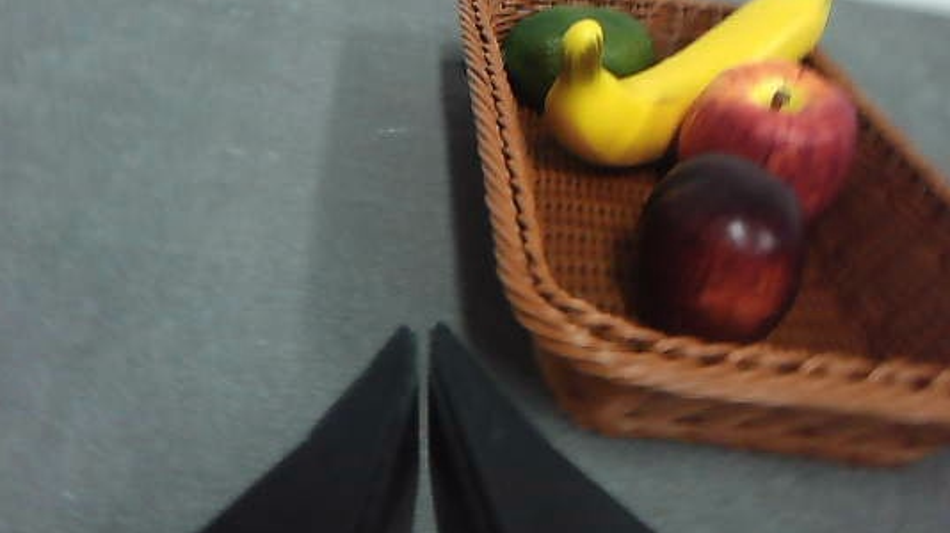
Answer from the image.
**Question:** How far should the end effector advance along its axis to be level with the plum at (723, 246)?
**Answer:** 0.14 m

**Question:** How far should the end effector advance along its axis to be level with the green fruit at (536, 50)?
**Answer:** 0.30 m

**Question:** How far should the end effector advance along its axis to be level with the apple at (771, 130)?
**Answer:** 0.20 m

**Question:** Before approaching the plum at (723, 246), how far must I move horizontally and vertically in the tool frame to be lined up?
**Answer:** 0.10 m to the right, 0.05 m down

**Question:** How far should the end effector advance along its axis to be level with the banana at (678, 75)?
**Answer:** 0.27 m

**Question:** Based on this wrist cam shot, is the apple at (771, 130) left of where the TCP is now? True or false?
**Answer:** false

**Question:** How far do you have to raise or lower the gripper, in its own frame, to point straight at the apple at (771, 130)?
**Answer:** 0.03 m down

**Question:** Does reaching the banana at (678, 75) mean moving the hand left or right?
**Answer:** right

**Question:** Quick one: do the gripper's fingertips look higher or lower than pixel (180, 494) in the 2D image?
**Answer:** higher

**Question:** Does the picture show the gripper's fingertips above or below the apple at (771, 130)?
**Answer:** below

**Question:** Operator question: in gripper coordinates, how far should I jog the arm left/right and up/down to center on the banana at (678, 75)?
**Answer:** 0.12 m to the right, 0.03 m down

